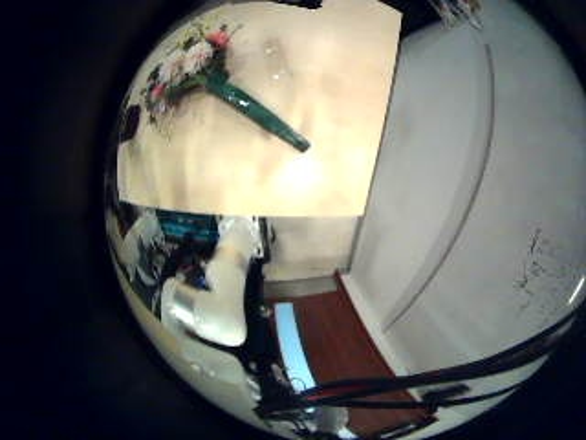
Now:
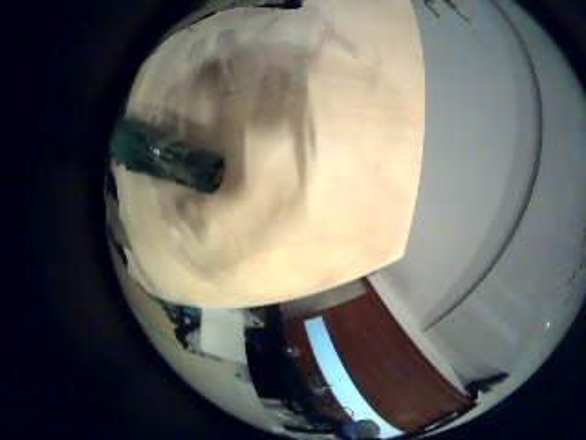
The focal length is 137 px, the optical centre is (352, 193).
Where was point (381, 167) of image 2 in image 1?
[365, 164]
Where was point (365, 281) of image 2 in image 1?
[337, 277]
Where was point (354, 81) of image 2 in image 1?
[363, 133]
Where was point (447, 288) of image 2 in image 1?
[406, 288]
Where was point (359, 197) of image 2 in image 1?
[355, 172]
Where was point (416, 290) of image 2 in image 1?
[381, 291]
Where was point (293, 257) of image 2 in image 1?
[324, 187]
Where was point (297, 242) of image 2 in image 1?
[328, 181]
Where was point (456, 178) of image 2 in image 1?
[424, 197]
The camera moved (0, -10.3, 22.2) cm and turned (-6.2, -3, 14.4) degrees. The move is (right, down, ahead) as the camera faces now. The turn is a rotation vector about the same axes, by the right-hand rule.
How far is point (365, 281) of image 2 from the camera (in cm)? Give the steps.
Same point in image 1: (337, 277)
Lens distortion: too large to triangulate
Estimated depth ≈ 130.1 cm
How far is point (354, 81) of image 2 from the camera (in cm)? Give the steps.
Same point in image 1: (363, 133)
Lens distortion: too large to triangulate
Estimated depth ≈ 9.0 cm
